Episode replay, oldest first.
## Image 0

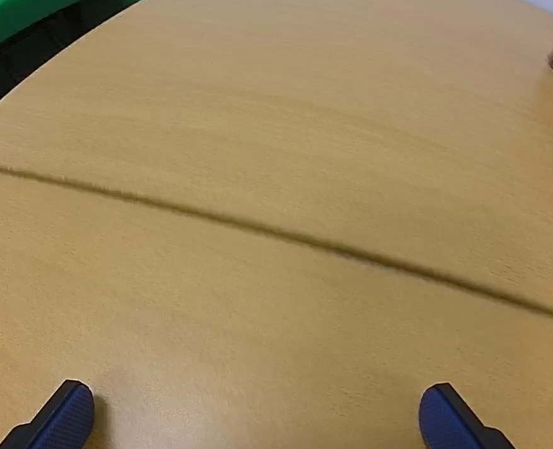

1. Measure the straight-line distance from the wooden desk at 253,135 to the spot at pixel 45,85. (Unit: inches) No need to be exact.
roughly 7 inches
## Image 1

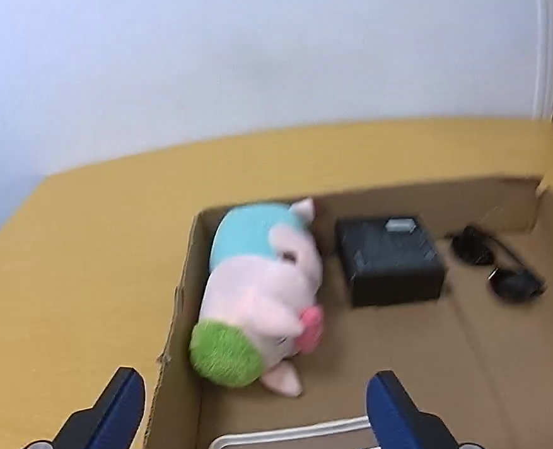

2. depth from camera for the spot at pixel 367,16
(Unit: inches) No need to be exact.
About 29 inches from the camera.
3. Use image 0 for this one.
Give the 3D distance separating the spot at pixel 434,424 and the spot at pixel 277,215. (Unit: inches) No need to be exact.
approx 4 inches
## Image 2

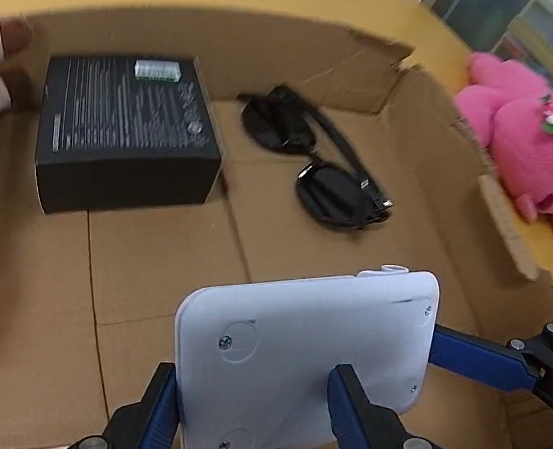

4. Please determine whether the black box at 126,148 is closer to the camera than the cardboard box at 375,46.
yes
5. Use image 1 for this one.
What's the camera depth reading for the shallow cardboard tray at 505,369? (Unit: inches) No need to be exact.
11 inches from the camera.
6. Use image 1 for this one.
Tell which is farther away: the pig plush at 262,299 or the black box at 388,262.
The black box is the more distant one.
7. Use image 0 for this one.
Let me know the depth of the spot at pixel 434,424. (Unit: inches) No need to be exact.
About 4 inches.
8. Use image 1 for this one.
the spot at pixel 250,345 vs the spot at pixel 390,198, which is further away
I'd go with the spot at pixel 390,198.
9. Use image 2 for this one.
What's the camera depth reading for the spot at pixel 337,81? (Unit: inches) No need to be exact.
Maybe 12 inches.
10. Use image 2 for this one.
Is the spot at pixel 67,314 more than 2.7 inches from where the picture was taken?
yes
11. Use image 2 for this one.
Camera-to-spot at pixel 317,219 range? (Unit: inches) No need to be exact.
I'd say 10 inches.
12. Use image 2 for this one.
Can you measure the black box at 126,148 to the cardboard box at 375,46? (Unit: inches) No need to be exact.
Straight line: 9 inches.
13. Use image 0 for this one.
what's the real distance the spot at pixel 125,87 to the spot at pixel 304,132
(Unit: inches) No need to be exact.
That's roughly 5 inches.
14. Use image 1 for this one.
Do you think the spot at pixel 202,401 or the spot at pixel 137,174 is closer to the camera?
The nearer one is the spot at pixel 202,401.
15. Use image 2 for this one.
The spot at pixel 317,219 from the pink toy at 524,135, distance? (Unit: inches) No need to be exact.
Looks like 11 inches.
